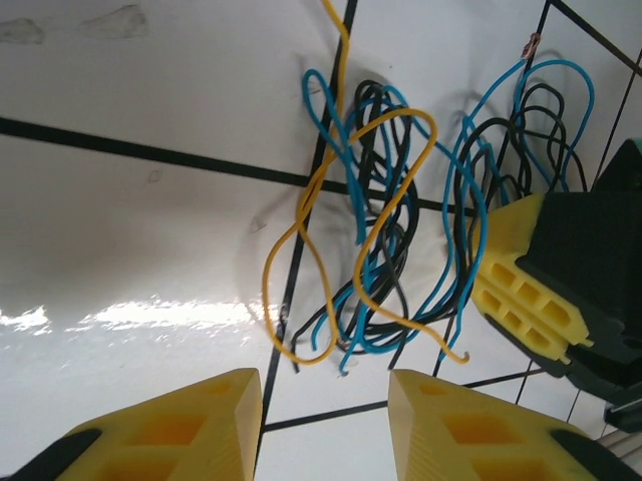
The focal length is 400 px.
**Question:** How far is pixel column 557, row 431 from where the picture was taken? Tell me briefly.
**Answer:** Looks like 63mm.

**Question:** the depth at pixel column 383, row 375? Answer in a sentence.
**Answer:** It's roughly 189mm from the lens.

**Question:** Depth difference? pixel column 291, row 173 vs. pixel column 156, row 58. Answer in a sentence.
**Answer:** That's about 30mm.

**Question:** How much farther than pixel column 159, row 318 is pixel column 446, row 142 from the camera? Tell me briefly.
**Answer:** 43mm more distance.

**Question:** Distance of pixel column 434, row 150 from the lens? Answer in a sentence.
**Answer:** The depth is 164mm.

